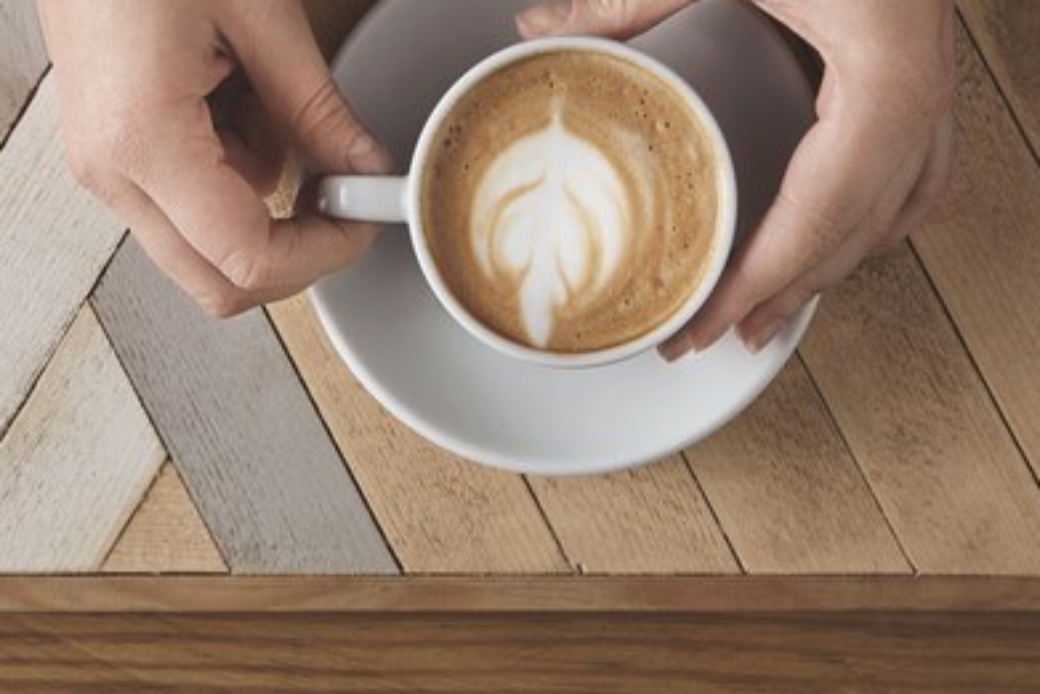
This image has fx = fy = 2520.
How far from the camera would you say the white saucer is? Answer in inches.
Around 27.8 in
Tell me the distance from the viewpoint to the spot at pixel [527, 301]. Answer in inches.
Around 26.1 in
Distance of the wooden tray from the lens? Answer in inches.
Around 29.0 in
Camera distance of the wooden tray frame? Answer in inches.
Around 28.9 in
